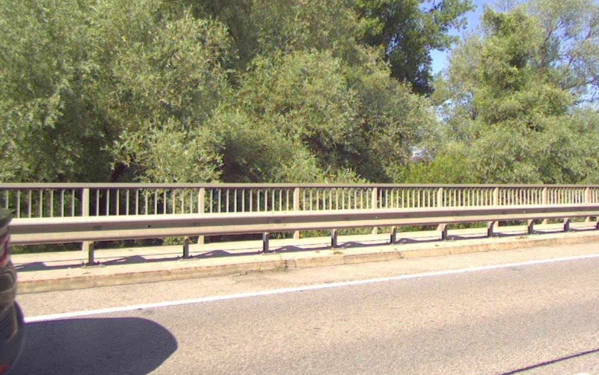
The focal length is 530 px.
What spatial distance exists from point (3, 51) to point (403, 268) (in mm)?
8375

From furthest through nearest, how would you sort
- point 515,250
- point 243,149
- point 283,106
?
1. point 283,106
2. point 243,149
3. point 515,250

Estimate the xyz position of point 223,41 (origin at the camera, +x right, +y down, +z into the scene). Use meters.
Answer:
(-1.81, -3.31, 12.40)

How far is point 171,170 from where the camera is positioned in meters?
10.5

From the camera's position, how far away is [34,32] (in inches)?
410

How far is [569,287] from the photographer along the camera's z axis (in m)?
7.34

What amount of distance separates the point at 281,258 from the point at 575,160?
2438 cm

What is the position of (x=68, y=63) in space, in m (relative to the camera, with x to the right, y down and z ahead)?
(-4.76, -2.44, 10.69)

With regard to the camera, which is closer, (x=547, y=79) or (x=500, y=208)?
(x=500, y=208)

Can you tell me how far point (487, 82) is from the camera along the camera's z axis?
96.3 feet

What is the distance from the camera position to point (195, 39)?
1263 centimetres

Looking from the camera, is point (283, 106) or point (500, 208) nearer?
point (500, 208)

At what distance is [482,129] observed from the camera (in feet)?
97.2

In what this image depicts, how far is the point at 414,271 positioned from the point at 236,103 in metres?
12.8

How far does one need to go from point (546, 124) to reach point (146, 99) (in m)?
23.0

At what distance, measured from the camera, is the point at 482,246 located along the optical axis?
10347 millimetres

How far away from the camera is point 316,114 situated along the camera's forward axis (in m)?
17.5

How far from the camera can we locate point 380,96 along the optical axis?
2313cm

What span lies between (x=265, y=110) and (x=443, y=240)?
319 inches

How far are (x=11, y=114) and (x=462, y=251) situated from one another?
30.1 feet

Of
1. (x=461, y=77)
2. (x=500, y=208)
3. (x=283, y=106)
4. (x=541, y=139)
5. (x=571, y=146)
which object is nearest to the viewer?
(x=500, y=208)

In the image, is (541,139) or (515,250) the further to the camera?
(541,139)

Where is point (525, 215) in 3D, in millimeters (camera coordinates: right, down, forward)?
(4705, 561, 11446)
